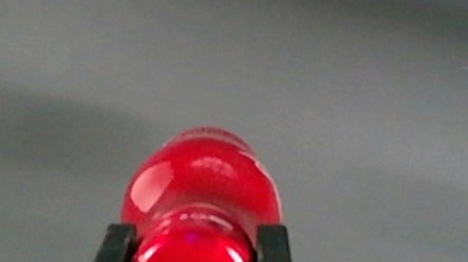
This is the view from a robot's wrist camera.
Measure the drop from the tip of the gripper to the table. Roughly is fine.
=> 373mm.
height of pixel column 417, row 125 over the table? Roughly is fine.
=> 0mm.
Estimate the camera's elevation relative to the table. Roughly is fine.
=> 526mm.
